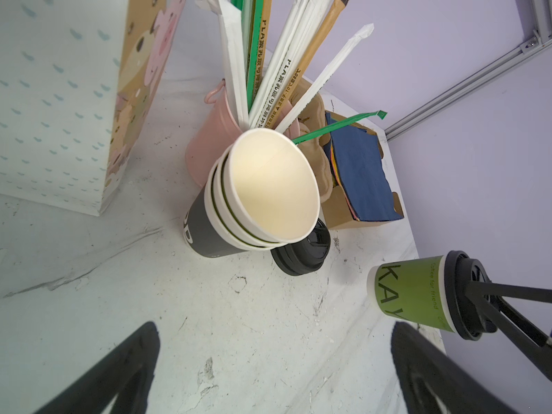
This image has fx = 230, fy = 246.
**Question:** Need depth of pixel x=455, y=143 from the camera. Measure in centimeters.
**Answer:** 66.2

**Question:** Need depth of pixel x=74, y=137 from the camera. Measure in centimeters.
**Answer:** 12.7

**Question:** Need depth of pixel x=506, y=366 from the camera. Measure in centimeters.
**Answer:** 53.6

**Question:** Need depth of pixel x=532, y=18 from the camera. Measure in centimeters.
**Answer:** 48.7

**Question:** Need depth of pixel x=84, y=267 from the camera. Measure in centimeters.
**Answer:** 20.7

